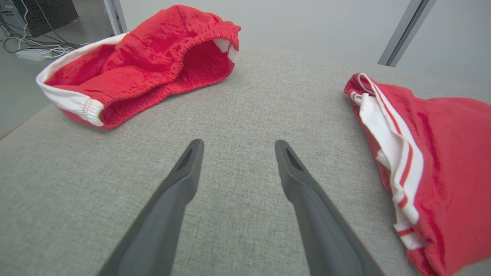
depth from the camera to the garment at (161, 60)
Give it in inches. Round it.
Somewhere near 10 inches.
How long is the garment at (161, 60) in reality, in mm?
It's about 202 millimetres long.
